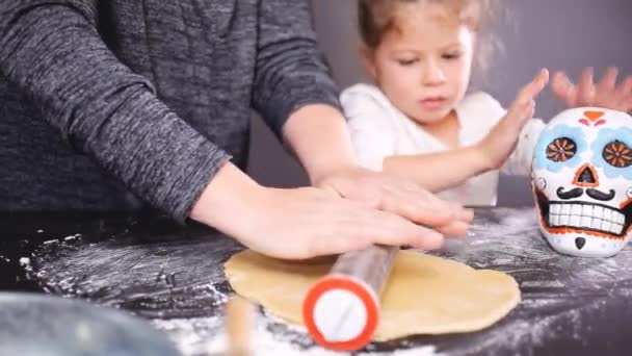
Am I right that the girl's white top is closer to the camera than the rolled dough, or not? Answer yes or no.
no

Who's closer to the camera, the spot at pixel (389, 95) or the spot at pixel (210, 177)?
the spot at pixel (210, 177)

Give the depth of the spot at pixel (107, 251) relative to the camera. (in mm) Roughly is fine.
1035 millimetres

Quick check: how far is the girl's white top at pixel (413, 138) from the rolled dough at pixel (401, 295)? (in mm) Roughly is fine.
551 millimetres

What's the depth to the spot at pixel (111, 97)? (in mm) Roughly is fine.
976 millimetres

